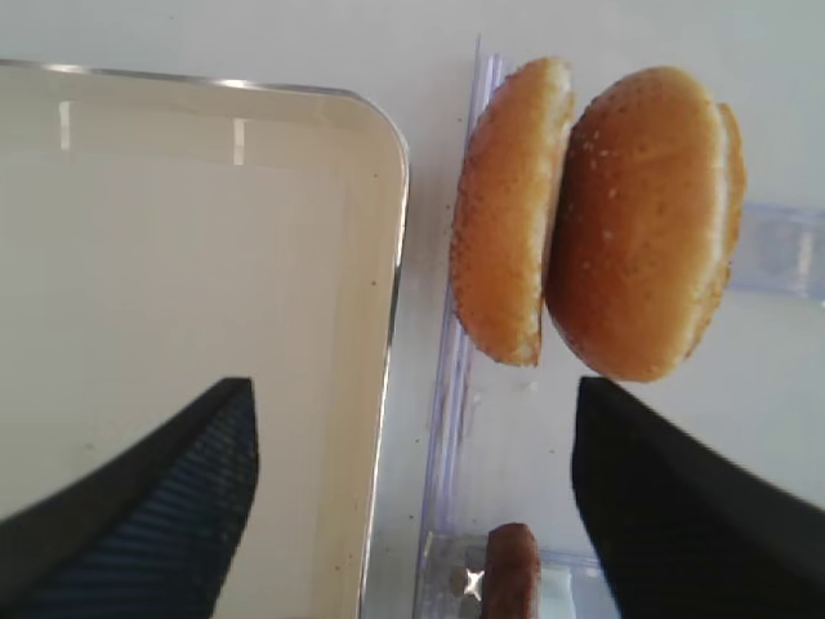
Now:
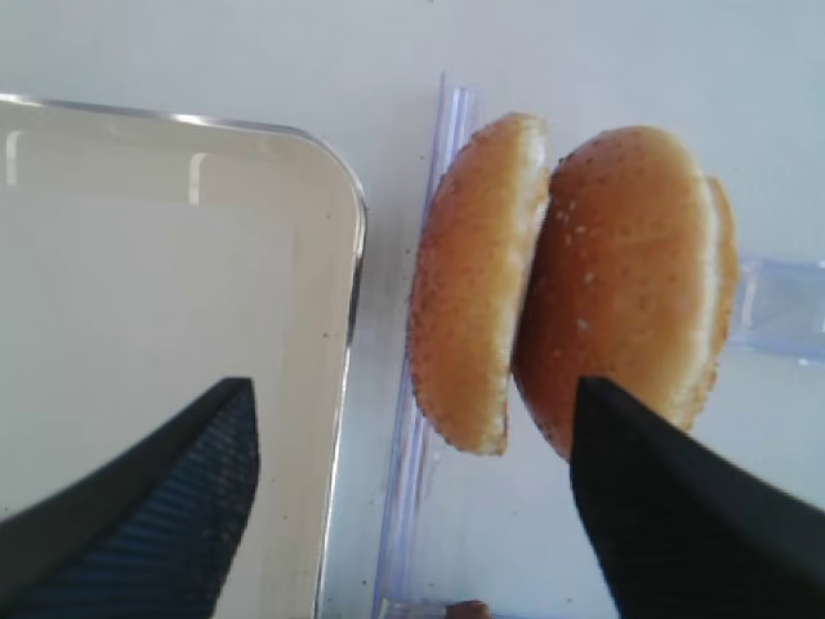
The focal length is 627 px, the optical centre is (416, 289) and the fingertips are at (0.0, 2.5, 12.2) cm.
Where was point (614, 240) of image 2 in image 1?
[633, 158]
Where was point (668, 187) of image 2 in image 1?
[680, 109]
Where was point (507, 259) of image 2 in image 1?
[537, 169]
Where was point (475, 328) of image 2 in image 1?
[510, 232]
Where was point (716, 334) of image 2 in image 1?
[727, 235]
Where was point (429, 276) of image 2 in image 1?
[469, 195]
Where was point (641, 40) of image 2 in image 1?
[659, 7]
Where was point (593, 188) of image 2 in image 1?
[614, 118]
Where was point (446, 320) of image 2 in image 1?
[484, 229]
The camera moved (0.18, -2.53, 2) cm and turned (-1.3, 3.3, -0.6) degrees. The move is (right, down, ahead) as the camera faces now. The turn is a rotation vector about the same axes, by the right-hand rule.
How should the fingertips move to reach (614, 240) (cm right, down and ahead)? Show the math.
Same point in image 1: (633, 158)
Lens distortion: small
With the camera's turn undone = (633, 158) rotated by (1.3, -3.3, 0.6) degrees = (596, 148)
Parallax in y = 148 - 240 = -92 px
Pixels from centre = 148 - 289 = -141 px
Depth = (focal length × move down - pixels from centre × move ahead) / parallax = (627 × (-2.53) - (-141) × 2) / (-92) = (-1586.31 - (-282)) / (-92) = -1304.31 / (-92) = 14.2 cm
Right of the camera = (x - centre x) × depth / focal length = (614 - 416) × 14.2 / 627 = 4.5 cm
Down from the camera = (y - centre y) × depth / focal length = (240 - 289) × 14.2 / 627 = -1.1 cm
From the fingertips = (right, down, depth) - fingertips = (4.5, -1.1, 14.2) - (0.0, 2.5, 12.2) = (4.5, -3.6, 2.0) cm
Would the fingertips close on that exact spot? no
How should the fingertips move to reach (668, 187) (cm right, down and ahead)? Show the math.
Same point in image 1: (680, 109)
Lens distortion: small
With the camera's turn undone = (680, 109) rotated by (1.3, -3.3, 0.6) degrees = (642, 100)
Parallax in y = 100 - 187 = -87 px
Pixels from centre = 100 - 289 = -189 px
Depth = (focal length × move down - pixels from centre × move ahead) / parallax = (627 × (-2.53) - (-189) × 2) / (-87) = (-1586.31 - (-378)) / (-87) = -1208.31 / (-87) = 13.9 cm
Right of the camera = (x - centre x) × depth / focal length = (668 - 416) × 13.9 / 627 = 5.6 cm
Down from the camera = (y - centre y) × depth / focal length = (187 - 289) × 13.9 / 627 = -2.3 cm
From the fingertips = (right, down, depth) - fingertips = (5.6, -2.3, 13.9) - (0.0, 2.5, 12.2) = (5.6, -4.8, 1.7) cm
Would the fingertips close on that exact spot? no
